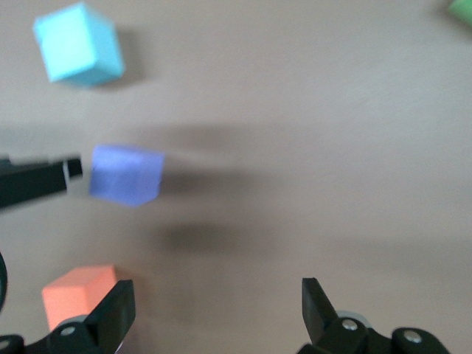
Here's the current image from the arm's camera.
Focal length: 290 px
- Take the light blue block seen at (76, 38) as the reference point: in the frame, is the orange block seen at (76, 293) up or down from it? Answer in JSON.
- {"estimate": "down"}
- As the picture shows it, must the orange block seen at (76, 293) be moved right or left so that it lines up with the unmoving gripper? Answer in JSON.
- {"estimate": "right"}
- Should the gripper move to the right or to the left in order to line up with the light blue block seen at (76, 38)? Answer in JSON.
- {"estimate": "left"}
